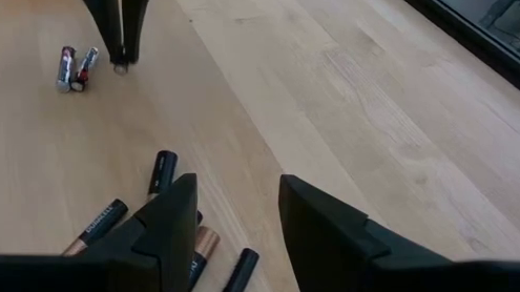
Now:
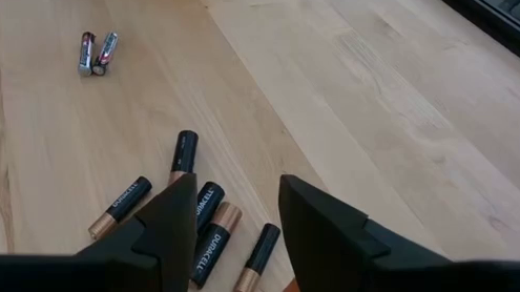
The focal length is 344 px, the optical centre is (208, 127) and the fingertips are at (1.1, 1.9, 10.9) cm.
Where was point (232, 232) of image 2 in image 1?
[210, 258]
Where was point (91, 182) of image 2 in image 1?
[65, 205]
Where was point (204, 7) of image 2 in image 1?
[188, 21]
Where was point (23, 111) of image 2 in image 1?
out of view
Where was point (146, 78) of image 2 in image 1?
[126, 94]
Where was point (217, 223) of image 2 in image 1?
[195, 248]
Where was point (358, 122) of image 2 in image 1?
[342, 141]
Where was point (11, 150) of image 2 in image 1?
out of view
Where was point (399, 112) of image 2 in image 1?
[383, 131]
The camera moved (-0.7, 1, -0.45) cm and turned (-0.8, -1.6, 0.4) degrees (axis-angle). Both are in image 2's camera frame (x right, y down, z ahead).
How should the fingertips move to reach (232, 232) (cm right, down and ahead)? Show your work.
Match in image 1: (210, 258)
Lens distortion: small
Without the rotation = (210, 258) rotated by (0.8, 1.6, -0.4) degrees = (220, 253)
Disparity in y = 253 - 232 = 21 px
Pixels from centre = 253 - 127 = 126 px
Depth = (focal length * move down - pixels from centre * move ahead) / disparity = (344 * 1 - 126 * (-0.45)) / 21 = (344 - (-56.7)) / 21 = 400.7 / 21 = 19.1 cm
Right of the camera = (x - centre x) * depth / focal length = (232 - 208) * 19.1 / 344 = 1.3 cm
Down from the camera = (y - centre y) * depth / focal length = (232 - 127) * 19.1 / 344 = 5.8 cm
Offset = (right, down, depth) - fingertips = (1.3, 5.8, 19.1) - (1.1, 1.9, 10.9) = (0.2, 3.9, 8.2) cm
Between the fingers? no
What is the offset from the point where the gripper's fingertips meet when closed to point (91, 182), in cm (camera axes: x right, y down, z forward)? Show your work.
Match in image 1: (65, 205)
Lens distortion: small
Without the rotation = (65, 205) rotated by (0.8, 1.6, -0.4) degrees = (77, 200)
Disparity in y = 200 - 182 = 18 px
Pixels from centre = 200 - 127 = 73 px
Depth = (focal length * move down - pixels from centre * move ahead) / disparity = (344 * 1 - 73 * (-0.45)) / 18 = (344 - (-32.85)) / 18 = 376.85 / 18 = 20.9 cm
Right of the camera = (x - centre x) * depth / focal length = (91 - 208) * 20.9 / 344 = -7.1 cm
Down from the camera = (y - centre y) * depth / focal length = (182 - 127) * 20.9 / 344 = 3.3 cm
Offset = (right, down, depth) - fingertips = (-7.1, 3.3, 20.9) - (1.1, 1.9, 10.9) = (-8.2, 1.4, 10.0) cm
Between the fingers? no
